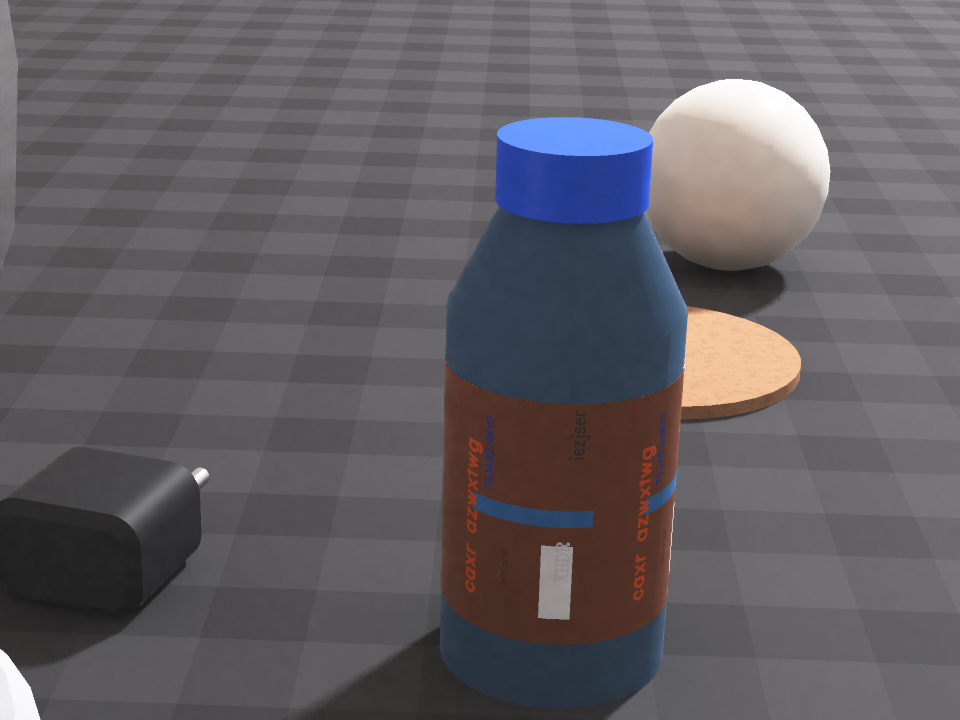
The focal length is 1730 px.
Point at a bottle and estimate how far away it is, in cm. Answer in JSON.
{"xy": [561, 425], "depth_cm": 32.9}
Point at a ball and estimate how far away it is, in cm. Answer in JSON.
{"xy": [736, 175], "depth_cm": 57.7}
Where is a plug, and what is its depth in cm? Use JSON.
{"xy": [99, 529], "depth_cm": 37.3}
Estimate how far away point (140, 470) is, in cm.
39.4
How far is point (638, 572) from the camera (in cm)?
34.7
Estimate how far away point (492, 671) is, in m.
0.354
